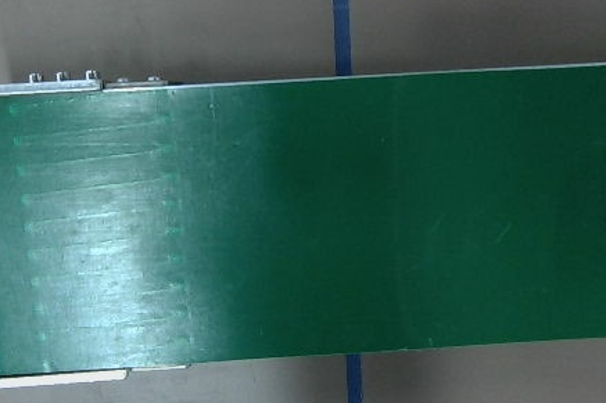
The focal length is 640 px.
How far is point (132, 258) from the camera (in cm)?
34.2
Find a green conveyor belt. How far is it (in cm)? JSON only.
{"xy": [190, 223], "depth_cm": 34.1}
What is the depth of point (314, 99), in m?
0.332
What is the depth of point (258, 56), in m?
0.394
